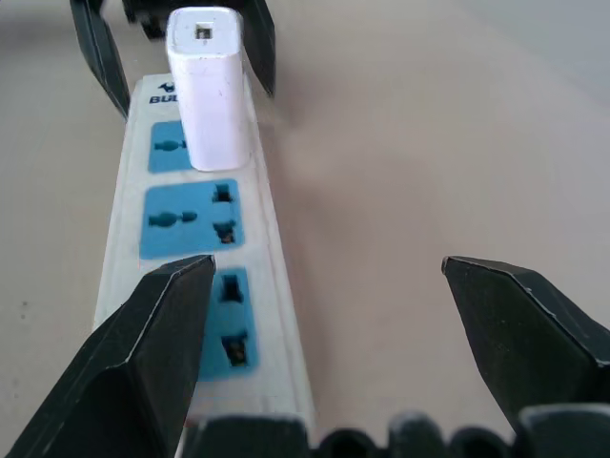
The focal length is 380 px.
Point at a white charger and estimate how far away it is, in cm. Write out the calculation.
Position in the image: (208, 85)
Edge pixels: (175, 90), (243, 87)
Size in pixels = √((243 − 175)² + (90 − 87)²) = 68 px
Actual size ≈ 2.2 cm
Depth = focal length × actual size / size in pixels = 380 × 2.2 / 68 = 12.3 cm
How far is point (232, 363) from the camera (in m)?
0.102
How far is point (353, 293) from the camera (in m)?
0.150
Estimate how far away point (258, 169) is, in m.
0.149
